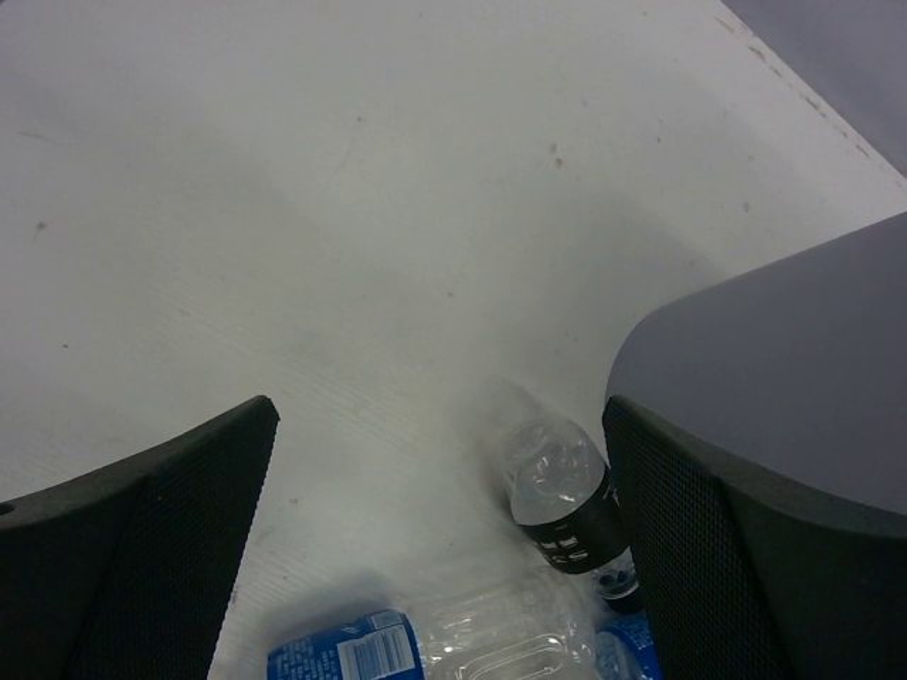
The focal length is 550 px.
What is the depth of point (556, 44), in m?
0.411
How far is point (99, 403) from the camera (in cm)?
27.8
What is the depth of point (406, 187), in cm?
35.3
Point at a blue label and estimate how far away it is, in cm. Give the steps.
Location: (373, 648)
Edge pixels: (284, 645), (415, 645)
Span in pixels = 415 − 284 = 131 px
True span ≈ 6.4 cm
Distance = focal length × true span / span in pixels = 550 × 6.4 / 131 = 26.9 cm
